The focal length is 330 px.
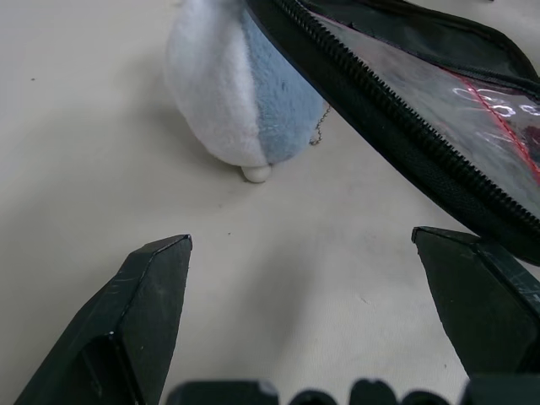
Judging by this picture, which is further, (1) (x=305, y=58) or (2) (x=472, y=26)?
(2) (x=472, y=26)

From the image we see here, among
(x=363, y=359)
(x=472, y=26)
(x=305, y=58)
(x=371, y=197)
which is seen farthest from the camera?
(x=472, y=26)

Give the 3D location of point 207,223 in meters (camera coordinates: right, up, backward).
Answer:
(-0.027, -0.008, -0.144)

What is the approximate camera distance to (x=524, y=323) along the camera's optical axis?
2.39 inches

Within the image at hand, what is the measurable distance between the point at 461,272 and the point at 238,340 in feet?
0.257

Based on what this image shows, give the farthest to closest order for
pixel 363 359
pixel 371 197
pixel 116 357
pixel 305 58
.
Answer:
pixel 371 197 → pixel 363 359 → pixel 305 58 → pixel 116 357

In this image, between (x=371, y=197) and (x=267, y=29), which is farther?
(x=371, y=197)

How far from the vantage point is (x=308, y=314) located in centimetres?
12.9

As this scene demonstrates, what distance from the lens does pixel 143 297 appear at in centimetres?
7.0

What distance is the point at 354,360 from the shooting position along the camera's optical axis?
0.124 m

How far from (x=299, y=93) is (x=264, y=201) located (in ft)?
0.170

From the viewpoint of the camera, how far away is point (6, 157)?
146 millimetres

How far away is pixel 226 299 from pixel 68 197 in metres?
0.080

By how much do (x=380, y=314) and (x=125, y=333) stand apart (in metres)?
0.105

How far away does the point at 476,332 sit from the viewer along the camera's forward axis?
0.246 feet

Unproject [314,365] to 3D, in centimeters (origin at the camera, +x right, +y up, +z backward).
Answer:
(1.6, -5.9, -12.1)

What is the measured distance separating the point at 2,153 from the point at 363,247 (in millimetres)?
167

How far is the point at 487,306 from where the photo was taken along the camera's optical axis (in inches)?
2.79

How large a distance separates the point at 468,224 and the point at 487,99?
135mm

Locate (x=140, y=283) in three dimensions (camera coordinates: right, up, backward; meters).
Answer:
(-0.027, -0.017, -0.069)

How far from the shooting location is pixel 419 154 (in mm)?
74

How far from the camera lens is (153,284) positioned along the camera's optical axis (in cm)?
7.5

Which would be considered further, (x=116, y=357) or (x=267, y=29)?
(x=267, y=29)
